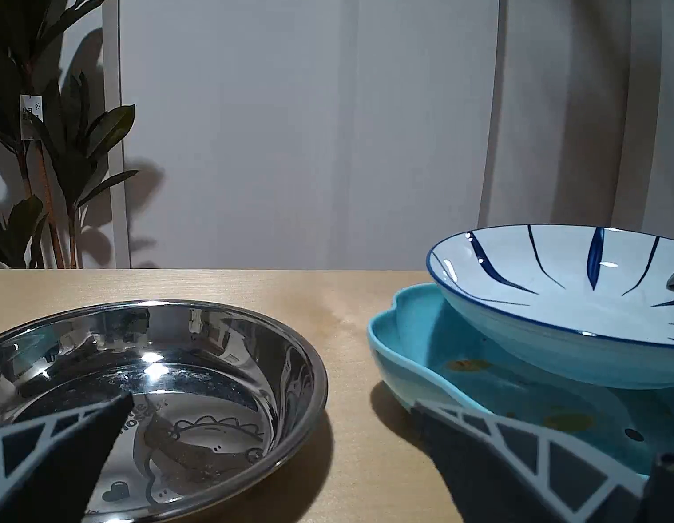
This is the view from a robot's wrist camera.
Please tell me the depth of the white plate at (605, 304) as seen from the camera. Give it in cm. 30.6
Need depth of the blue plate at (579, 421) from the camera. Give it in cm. 22.8
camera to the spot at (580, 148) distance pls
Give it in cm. 187.3
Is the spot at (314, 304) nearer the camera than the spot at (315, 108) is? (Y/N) Y
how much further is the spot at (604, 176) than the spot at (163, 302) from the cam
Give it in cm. 165.6
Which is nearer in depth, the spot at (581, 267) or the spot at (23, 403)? spot at (23, 403)
